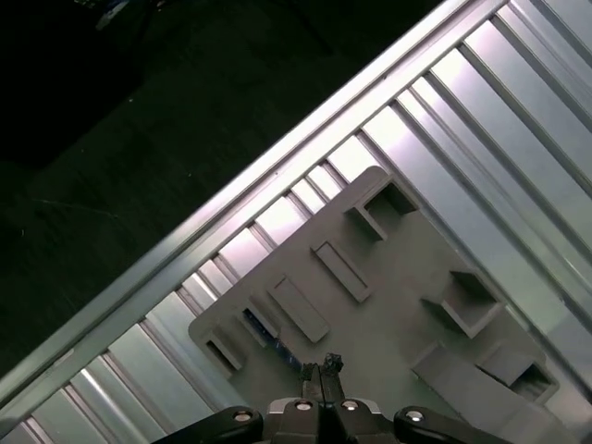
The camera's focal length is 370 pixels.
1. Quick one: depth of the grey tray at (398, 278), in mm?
296
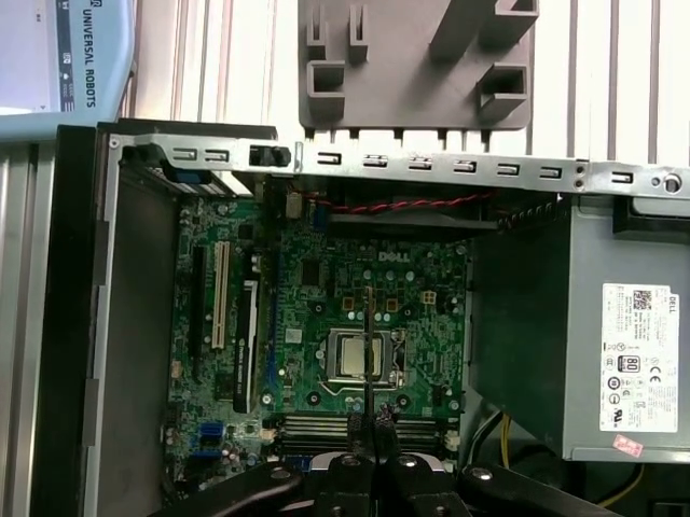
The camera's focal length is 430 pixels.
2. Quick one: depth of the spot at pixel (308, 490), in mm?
102
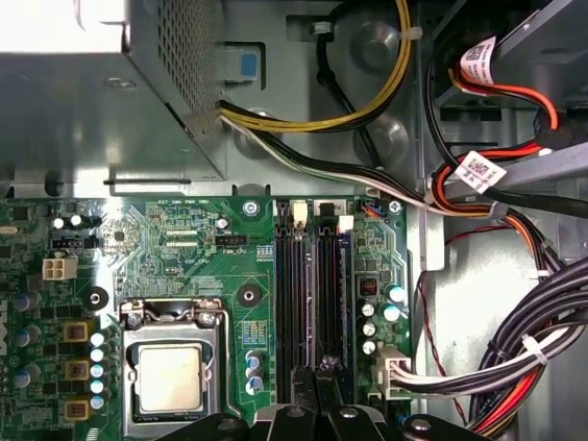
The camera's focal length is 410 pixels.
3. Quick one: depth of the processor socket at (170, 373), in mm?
195
